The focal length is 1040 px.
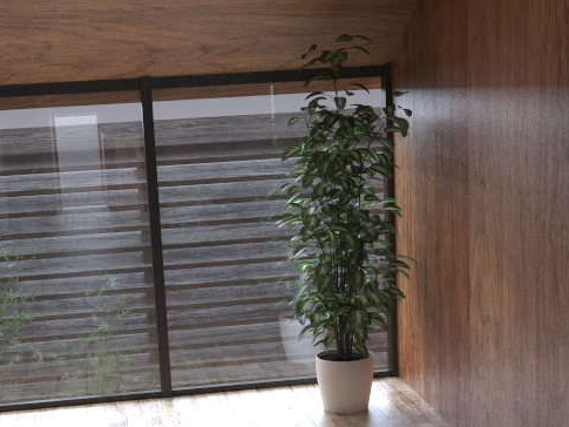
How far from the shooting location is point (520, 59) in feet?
11.9

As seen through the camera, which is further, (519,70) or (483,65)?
(483,65)

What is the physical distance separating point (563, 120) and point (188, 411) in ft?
7.71

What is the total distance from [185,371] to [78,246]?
818mm

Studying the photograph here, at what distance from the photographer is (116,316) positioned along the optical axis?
5022mm

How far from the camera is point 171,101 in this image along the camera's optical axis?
16.3 ft

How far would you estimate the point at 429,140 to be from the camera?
460 centimetres

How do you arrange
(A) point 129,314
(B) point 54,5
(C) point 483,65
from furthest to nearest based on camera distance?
(A) point 129,314
(B) point 54,5
(C) point 483,65

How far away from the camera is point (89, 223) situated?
4.95m

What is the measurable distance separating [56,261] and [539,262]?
2.39 metres

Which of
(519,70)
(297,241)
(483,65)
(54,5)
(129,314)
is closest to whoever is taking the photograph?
(519,70)

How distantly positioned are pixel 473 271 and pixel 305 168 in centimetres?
95

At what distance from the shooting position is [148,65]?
4815 millimetres

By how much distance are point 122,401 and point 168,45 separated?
1729mm

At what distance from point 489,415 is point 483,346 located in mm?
272

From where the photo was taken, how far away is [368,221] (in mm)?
4508

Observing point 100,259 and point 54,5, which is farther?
point 100,259

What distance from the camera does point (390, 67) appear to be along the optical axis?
511 centimetres

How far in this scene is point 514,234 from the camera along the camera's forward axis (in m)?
3.75

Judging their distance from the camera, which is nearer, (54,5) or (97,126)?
(54,5)

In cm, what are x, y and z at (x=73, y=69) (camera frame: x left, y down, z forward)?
(96, -65, 476)

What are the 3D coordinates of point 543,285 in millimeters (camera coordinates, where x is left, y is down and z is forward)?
(-866, 244, 3526)

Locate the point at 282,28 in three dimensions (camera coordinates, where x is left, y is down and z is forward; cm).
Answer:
(1, -82, 471)
